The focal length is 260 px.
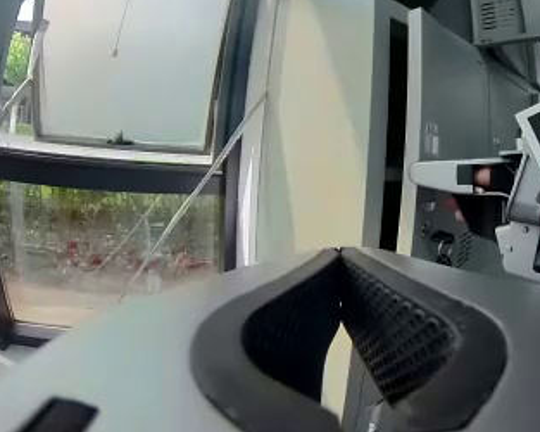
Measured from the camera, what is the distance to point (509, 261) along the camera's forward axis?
6.91 inches

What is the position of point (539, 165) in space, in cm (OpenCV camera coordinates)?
(19.2, -2.1, 12.6)

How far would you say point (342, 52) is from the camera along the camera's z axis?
12.19 inches

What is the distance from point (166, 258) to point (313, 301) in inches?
43.27

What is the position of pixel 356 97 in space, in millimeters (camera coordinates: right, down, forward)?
(107, -147, 293)

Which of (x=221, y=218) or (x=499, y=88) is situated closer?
(x=499, y=88)

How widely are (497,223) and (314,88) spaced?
0.34 metres

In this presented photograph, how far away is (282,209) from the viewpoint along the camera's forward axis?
55.1 centimetres

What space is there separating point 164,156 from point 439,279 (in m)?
1.25

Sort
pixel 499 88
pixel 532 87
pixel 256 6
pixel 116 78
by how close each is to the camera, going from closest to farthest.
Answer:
pixel 499 88, pixel 532 87, pixel 256 6, pixel 116 78

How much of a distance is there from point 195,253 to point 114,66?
2.628ft

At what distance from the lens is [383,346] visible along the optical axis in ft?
0.30

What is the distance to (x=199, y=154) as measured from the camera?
120.3cm

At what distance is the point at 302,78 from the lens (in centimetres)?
43.3

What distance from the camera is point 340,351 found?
382 millimetres

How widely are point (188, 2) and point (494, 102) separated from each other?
111.8 cm

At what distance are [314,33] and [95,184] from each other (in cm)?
83.4

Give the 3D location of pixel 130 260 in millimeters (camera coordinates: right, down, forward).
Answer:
(-544, 192, 1050)

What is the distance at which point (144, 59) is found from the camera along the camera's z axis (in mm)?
898

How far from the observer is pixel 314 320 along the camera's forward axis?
103 millimetres

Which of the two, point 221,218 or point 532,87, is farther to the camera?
point 221,218

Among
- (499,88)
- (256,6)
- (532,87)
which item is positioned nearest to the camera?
(499,88)

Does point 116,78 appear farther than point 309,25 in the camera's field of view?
Yes
